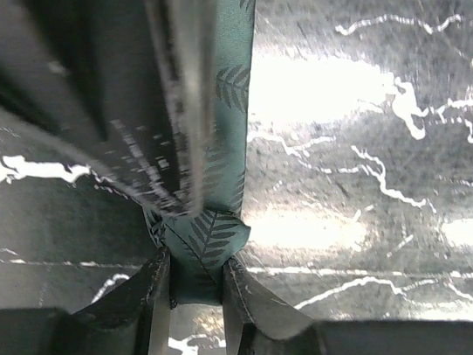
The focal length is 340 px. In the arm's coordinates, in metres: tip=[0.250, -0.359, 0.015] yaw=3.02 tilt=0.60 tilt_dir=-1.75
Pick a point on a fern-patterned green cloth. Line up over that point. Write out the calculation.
Fern-patterned green cloth: pixel (203, 240)
Spot straight below the gripper: (199, 257)
Gap right in the picture ≈ 0.002 m
Gap up in the picture ≈ 0.012 m
Picture right, in the arm's axes = (cos(yaw), sin(yaw)) = (cos(3.02), sin(3.02)) = (-0.993, 0.121)
Picture up, in the arm's axes = (-sin(yaw), cos(yaw)) = (-0.121, -0.993)
Move = gap right × picture right + gap up × picture up = 0.002 × (-0.993, 0.121) + 0.012 × (-0.121, -0.993) = (-0.003, -0.012) m
New position = tip + move = (0.250, -0.359) + (-0.003, -0.012) = (0.247, -0.371) m
Length of the move = √((-0.003)² + (-0.012)²) = 0.012 m
Lined up before moving (within 0.02 m)? 0.012 < 0.02, so yes
